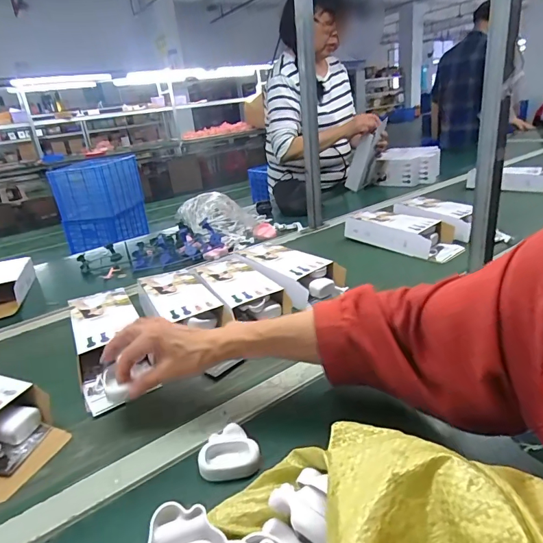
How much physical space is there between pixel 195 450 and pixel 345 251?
23.81 inches

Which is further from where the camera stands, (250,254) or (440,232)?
(440,232)

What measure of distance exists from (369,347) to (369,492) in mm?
206

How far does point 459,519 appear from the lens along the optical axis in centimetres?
17.8

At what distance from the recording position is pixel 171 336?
43.1 cm

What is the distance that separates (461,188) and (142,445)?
48.97 inches

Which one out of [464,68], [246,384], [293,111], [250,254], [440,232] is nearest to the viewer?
[246,384]

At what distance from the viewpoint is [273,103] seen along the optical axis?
4.246 feet

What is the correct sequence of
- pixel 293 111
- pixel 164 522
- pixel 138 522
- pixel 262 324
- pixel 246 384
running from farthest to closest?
1. pixel 293 111
2. pixel 246 384
3. pixel 262 324
4. pixel 138 522
5. pixel 164 522

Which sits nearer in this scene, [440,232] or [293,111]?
[440,232]

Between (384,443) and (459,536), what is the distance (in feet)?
0.202

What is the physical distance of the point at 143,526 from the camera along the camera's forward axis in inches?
14.17

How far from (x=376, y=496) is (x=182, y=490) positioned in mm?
261

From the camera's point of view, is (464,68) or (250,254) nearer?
(250,254)

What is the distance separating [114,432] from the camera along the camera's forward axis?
457 millimetres

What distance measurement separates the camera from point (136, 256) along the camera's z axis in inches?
37.50

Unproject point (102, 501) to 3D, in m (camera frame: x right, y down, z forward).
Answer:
(-0.163, 0.221, 0.373)

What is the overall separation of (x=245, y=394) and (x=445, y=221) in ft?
2.049

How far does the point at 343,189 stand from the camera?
59.50 inches

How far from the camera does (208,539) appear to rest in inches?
11.66

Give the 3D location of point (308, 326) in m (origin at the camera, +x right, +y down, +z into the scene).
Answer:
(0.041, 0.062, 0.443)

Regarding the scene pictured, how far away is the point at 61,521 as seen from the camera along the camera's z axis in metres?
0.357

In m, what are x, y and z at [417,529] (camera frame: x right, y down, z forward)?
(0.067, 0.119, 0.186)
